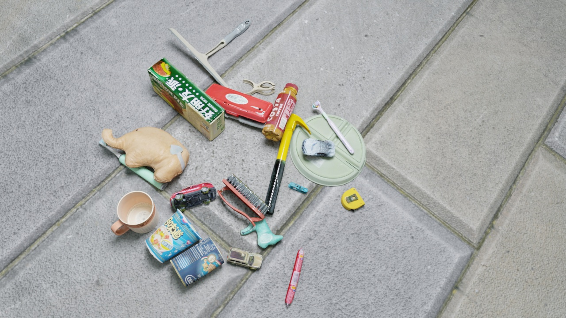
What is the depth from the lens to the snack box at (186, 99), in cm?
112.9
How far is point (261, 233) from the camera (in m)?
1.043
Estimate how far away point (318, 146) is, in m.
1.107
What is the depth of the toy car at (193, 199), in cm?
105.9
